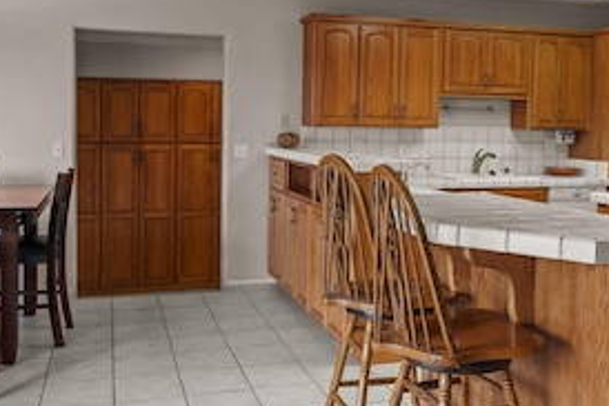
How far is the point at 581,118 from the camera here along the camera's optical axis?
5838 millimetres

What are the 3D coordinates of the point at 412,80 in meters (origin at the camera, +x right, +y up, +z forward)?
(0.82, 0.93, 5.40)

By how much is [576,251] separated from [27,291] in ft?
11.4

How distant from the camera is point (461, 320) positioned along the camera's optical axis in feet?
7.26

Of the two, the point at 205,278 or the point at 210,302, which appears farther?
the point at 205,278

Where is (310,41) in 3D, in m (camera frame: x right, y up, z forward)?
(0.04, 1.22, 5.31)

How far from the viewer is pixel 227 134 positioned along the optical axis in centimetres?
543

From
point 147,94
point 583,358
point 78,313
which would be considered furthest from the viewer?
point 147,94

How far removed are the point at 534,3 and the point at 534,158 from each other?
131 cm

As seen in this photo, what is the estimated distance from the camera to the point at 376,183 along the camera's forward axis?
2.01 m

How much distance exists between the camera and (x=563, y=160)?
20.1ft

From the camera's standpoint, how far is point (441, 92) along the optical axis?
5482 mm

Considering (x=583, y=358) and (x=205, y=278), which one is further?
(x=205, y=278)

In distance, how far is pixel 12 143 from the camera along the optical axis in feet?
16.8

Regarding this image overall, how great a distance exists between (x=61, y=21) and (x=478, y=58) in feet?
10.3

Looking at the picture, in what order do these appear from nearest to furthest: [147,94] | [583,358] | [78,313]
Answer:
[583,358] → [78,313] → [147,94]

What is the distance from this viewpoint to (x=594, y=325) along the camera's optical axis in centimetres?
191

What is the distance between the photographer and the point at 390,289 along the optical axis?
2080mm

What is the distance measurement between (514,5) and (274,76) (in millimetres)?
2120

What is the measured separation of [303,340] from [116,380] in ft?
3.68

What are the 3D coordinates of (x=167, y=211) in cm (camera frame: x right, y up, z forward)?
(-116, -6, 625)

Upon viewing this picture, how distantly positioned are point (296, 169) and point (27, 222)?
1.76m

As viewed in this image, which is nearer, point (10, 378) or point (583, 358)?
point (583, 358)
